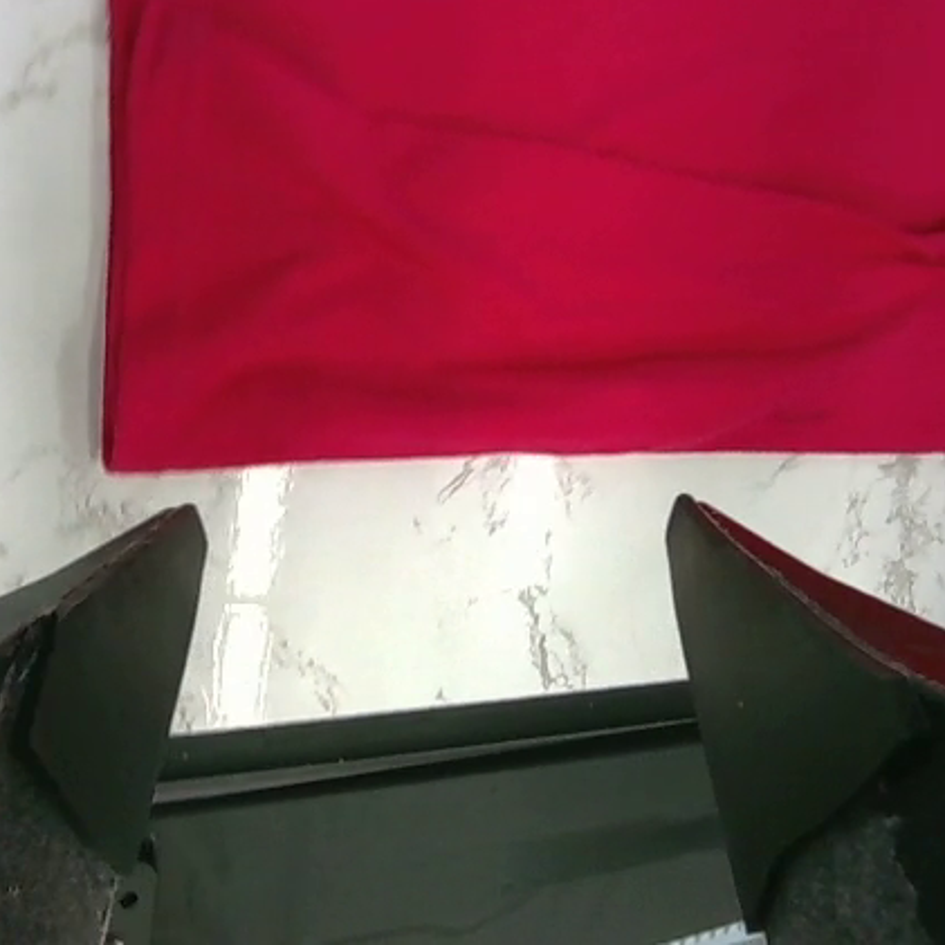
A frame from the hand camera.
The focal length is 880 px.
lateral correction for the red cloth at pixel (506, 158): 2.7 centimetres right
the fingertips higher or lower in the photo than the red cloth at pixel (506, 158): lower
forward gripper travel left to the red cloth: 20.5 centimetres
